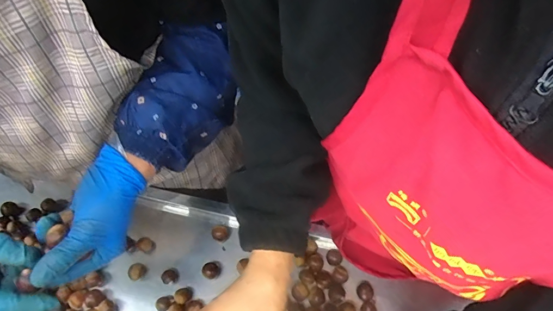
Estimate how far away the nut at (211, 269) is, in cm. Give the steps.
Opposite edges: (201, 270), (221, 270)
Actual size ≈ 2.8 cm
Apparent size = 221 - 201 = 20 px
Focal length ≈ 370 px
Depth = focal length · actual size / apparent size = 370 · 2.8 / 20 = 51.8 cm
